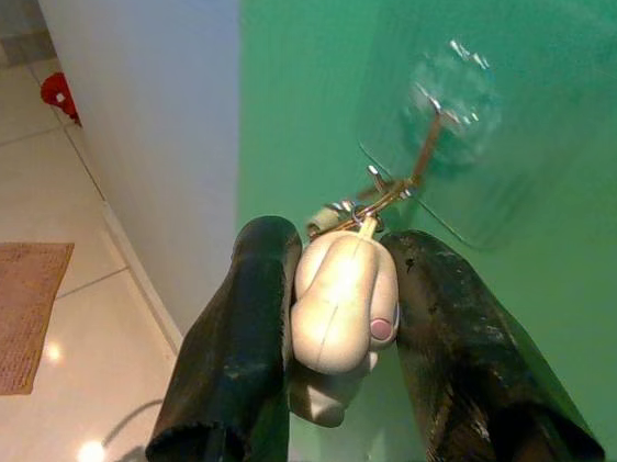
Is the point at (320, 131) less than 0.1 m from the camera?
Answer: No
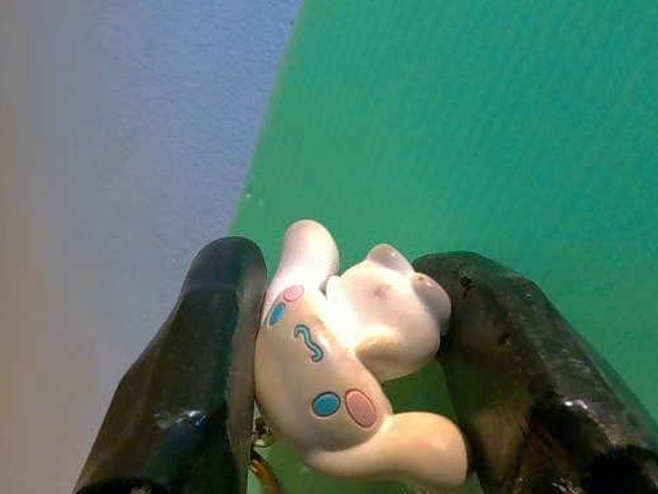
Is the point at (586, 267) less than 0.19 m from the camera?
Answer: Yes
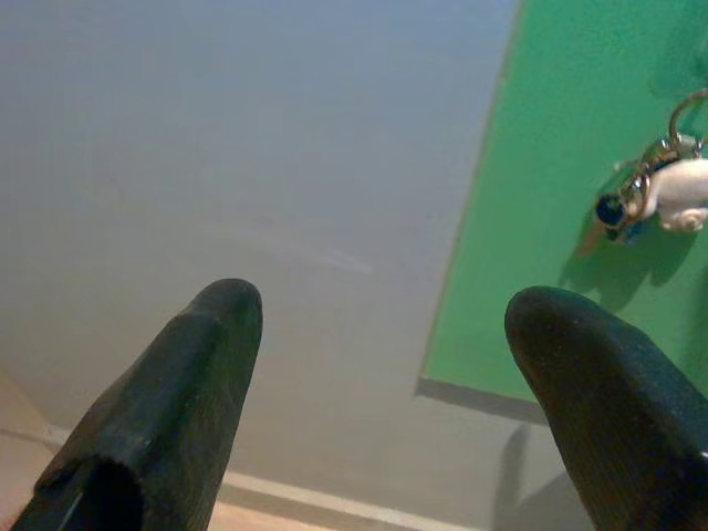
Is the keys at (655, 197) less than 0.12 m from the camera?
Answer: No
